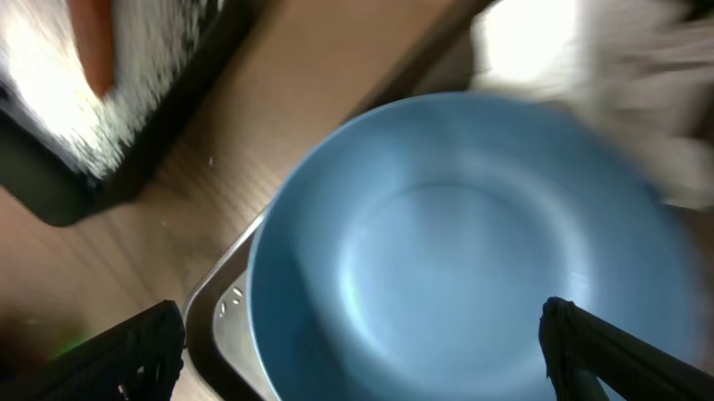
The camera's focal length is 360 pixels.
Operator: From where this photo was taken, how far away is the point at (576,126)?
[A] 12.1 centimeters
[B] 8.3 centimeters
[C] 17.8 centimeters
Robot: [C] 17.8 centimeters
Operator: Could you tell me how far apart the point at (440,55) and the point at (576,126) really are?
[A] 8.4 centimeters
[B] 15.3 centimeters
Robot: [A] 8.4 centimeters
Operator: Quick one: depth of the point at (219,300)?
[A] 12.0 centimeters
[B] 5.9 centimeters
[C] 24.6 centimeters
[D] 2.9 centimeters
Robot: [C] 24.6 centimeters
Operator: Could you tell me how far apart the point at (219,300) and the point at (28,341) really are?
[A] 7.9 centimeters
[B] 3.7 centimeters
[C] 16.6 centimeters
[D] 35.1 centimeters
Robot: [C] 16.6 centimeters
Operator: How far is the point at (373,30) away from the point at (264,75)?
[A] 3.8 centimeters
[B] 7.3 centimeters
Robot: [B] 7.3 centimeters
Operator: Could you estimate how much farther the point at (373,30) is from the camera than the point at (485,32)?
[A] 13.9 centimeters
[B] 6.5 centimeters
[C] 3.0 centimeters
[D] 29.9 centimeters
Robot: [C] 3.0 centimeters
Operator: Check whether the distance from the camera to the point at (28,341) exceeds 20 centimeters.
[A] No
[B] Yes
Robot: [B] Yes
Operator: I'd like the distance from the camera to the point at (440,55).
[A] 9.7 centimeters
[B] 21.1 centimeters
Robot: [B] 21.1 centimeters
